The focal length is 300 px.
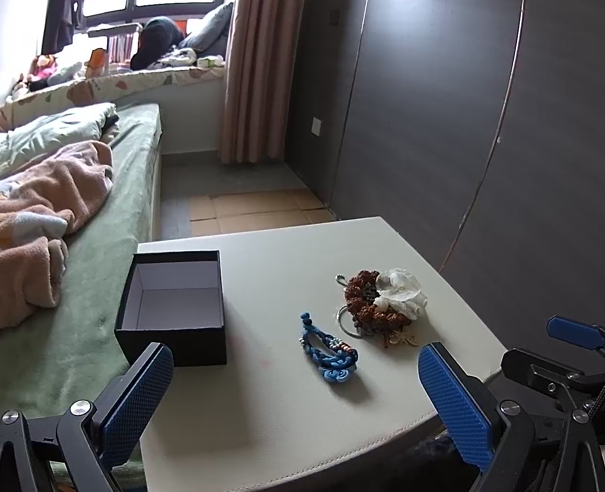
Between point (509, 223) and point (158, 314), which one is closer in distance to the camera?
point (158, 314)

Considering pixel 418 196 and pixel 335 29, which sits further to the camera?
pixel 335 29

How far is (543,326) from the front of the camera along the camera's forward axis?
0.52 m

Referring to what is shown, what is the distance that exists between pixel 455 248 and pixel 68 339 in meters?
0.91

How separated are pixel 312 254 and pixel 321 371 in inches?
7.96

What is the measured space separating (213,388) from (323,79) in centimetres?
149.9

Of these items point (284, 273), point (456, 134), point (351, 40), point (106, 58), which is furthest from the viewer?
point (106, 58)

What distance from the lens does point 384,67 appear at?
938 millimetres

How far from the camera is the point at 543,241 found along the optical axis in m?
0.52

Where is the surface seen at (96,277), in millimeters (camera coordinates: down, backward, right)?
(41, -331, -282)

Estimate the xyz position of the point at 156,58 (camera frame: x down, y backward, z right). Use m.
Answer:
(-1.253, -1.478, -0.947)

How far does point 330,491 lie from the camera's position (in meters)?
0.47

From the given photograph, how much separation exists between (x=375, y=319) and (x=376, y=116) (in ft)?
3.12

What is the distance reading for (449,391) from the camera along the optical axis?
8.1cm

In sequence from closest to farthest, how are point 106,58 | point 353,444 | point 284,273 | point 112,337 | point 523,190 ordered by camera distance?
1. point 353,444
2. point 112,337
3. point 284,273
4. point 523,190
5. point 106,58

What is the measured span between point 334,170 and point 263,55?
2.621 ft

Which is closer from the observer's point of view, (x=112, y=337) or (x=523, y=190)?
(x=112, y=337)

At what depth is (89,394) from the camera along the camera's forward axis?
20.5 centimetres

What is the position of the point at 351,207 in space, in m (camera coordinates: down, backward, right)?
(-0.174, -1.303, 0.220)

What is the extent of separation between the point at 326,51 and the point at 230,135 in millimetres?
736

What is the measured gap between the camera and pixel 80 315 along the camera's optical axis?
0.28m

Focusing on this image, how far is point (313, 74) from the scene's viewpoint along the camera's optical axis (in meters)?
1.44

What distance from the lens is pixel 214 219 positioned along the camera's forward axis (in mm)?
1301
